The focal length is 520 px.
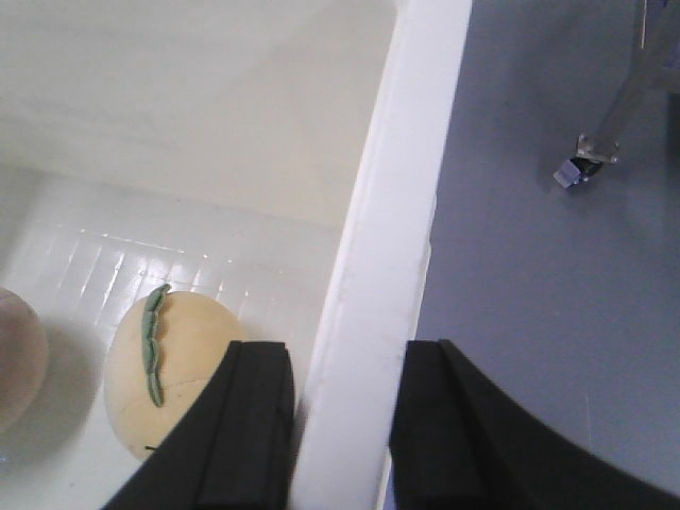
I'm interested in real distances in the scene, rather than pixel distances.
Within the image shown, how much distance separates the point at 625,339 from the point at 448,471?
3.931ft

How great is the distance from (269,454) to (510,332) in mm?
1146

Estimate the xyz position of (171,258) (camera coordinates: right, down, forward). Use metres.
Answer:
(-0.112, 0.014, 0.353)

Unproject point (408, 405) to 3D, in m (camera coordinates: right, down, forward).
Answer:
(0.012, 0.029, 0.091)

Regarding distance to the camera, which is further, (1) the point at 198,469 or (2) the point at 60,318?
(2) the point at 60,318

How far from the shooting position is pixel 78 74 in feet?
0.84

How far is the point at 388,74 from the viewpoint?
0.14 m

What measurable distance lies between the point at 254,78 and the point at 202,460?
187 millimetres

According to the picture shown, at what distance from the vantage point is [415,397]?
9.3cm

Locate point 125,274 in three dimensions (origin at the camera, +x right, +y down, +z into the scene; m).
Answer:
(-0.142, 0.025, 0.352)

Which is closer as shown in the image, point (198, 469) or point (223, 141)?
point (198, 469)

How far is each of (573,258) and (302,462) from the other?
48.20 inches

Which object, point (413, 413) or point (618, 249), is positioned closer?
point (413, 413)

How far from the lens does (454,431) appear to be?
8.4 cm

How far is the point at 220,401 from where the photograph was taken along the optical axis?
0.09 m

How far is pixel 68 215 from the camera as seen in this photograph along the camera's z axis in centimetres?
37.6

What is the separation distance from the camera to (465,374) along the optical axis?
93 millimetres

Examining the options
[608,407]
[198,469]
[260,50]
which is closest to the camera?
[198,469]

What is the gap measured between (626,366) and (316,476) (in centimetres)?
118.5

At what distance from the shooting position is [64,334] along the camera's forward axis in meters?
0.34

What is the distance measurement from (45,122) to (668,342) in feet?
3.92

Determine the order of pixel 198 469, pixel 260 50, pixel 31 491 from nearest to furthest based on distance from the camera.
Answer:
1. pixel 198 469
2. pixel 260 50
3. pixel 31 491

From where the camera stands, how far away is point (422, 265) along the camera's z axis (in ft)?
0.38
